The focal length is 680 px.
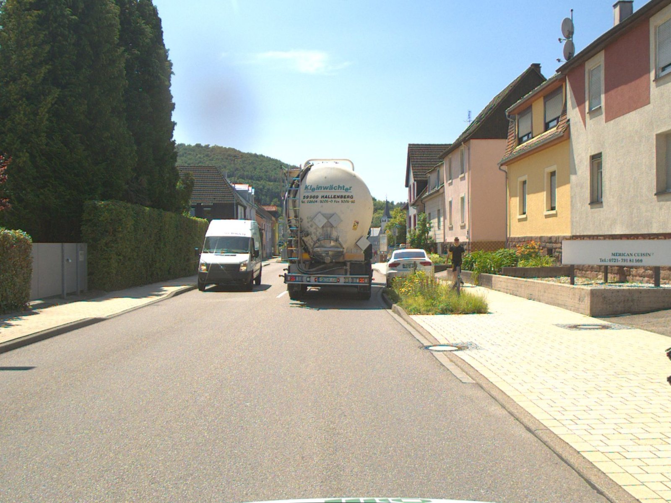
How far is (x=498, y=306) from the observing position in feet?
54.4

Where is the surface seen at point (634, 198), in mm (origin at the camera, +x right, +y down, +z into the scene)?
(8163, -1387, 18384)

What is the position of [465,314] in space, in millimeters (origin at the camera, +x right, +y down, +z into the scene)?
(2870, 1327, 14936)

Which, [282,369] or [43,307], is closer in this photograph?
[282,369]

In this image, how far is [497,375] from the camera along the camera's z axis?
799cm

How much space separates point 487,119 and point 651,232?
22550 mm

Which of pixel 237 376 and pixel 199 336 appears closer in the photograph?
pixel 237 376

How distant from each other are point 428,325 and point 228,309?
6060mm

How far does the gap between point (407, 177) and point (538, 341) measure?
5713 cm

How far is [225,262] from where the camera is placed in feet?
80.7

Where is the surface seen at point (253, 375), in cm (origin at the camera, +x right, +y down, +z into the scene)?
(-99, 143, 815)

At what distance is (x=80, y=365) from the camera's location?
8944mm

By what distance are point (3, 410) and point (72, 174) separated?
57.0ft

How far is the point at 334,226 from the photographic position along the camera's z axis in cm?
1794

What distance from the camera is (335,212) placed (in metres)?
18.0

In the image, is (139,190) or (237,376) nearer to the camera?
(237,376)

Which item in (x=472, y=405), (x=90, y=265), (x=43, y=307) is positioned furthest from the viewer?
(x=90, y=265)

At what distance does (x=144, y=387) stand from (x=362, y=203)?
11.4 meters

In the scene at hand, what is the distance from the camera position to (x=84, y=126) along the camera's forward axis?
24348 mm

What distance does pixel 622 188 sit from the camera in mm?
19125

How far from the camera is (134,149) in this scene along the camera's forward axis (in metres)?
26.1

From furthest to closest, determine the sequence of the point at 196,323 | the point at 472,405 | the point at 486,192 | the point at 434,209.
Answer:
the point at 434,209 → the point at 486,192 → the point at 196,323 → the point at 472,405

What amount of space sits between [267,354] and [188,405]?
3295 millimetres
